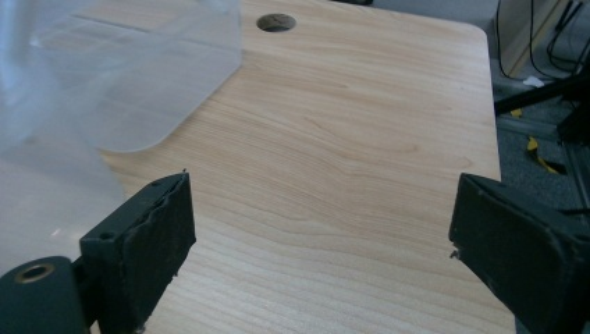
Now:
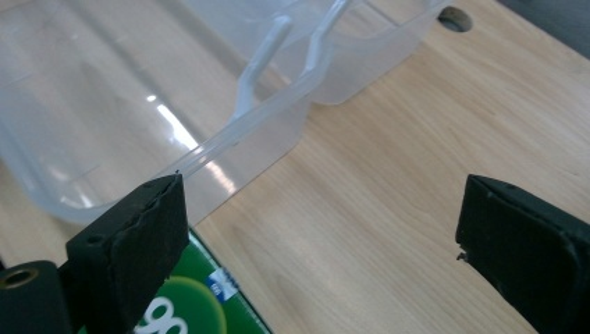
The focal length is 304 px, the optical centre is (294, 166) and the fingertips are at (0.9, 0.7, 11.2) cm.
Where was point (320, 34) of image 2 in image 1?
[5, 52]
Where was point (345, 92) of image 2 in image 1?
[164, 126]
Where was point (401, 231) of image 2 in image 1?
[287, 258]
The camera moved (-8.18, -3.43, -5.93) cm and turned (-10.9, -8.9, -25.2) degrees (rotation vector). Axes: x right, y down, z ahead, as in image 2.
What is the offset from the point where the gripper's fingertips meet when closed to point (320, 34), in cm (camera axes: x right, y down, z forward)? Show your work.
Match in image 1: (5, 52)
Lens distortion: small
With the camera's turn undone = (5, 52) rotated by (10.9, 8.9, 25.2) degrees = (139, -109)
Shift in x = 139 - 320 = -181 px
Pixels from centre = 139 - 294 = -155 px
Depth = (focal length * move right - pixels from centre * move ahead) / shift = (304 * (-8.18) - (-155) * (-5.93)) / (-181) = (-2486.72 - 919.15) / (-181) = -3405.87 / (-181) = 18.8 cm
Right of the camera = (x - centre x) * depth / focal length = (320 - 294) * 18.8 / 304 = 1.6 cm
Down from the camera = (y - centre y) * depth / focal length = (34 - 166) * 18.8 / 304 = -8.2 cm
From the fingertips = (right, down, depth) - fingertips = (1.6, -8.2, 18.8) - (0.9, 0.7, 11.2) = (0.7, -8.9, 7.6) cm
Between the fingers? no
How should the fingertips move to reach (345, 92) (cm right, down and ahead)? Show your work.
Match in image 1: (164, 126)
Lens distortion: small
With the camera's turn undone = (164, 126) rotated by (10.9, 8.9, 25.2) degrees = (251, 27)
Shift in x = 251 - 345 = -94 px
Pixels from centre = 251 - 294 = -43 px
Depth = (focal length * move right - pixels from centre * move ahead) / shift = (304 * (-8.18) - (-43) * (-5.93)) / (-94) = (-2486.72 - 254.99) / (-94) = -2741.71 / (-94) = 29.2 cm
Right of the camera = (x - centre x) * depth / focal length = (345 - 294) * 29.2 / 304 = 4.9 cm
Down from the camera = (y - centre y) * depth / focal length = (92 - 166) * 29.2 / 304 = -7.1 cm
From the fingertips = (right, down, depth) - fingertips = (4.9, -7.1, 29.2) - (0.9, 0.7, 11.2) = (4.0, -7.8, 18.0) cm
Between the fingers? no
